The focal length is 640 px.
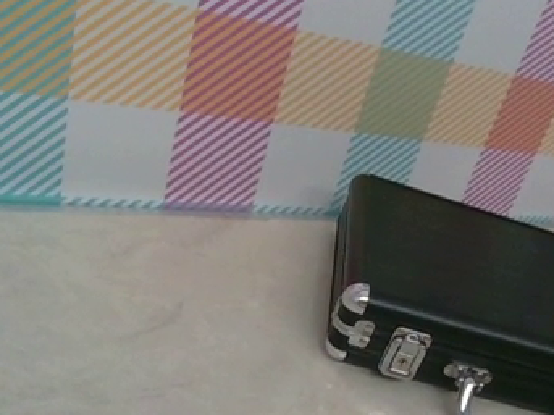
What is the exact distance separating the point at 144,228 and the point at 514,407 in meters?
0.328

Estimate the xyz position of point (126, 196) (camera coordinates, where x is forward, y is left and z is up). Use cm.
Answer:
(59.1, 13.2, 0.9)

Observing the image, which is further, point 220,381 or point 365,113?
point 365,113

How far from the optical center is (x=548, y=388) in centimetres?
43.0

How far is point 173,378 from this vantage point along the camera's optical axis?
1.323 ft

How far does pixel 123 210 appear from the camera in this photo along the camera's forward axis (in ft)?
1.848

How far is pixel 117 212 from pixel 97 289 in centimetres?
11.1

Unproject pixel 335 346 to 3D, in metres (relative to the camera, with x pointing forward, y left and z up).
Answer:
(0.440, -0.041, -0.098)

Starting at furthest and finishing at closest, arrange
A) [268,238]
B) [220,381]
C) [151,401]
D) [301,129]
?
[301,129] → [268,238] → [220,381] → [151,401]

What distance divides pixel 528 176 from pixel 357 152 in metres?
0.260

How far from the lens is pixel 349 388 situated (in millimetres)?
431

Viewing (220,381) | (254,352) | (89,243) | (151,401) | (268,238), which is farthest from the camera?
(268,238)

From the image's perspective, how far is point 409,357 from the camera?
42.4 centimetres

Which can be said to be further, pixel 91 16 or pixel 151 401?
pixel 91 16

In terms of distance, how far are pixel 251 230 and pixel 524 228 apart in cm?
25.6

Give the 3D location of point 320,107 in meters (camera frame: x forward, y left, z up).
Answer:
(0.615, -0.043, 0.094)

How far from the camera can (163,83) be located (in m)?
0.551

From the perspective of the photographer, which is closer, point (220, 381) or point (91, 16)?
point (220, 381)

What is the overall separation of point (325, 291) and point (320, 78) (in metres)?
0.202

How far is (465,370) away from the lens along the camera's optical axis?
426mm

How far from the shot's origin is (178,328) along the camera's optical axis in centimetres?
44.5

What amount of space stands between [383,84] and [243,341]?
1.006ft

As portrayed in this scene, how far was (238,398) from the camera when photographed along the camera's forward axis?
401 mm
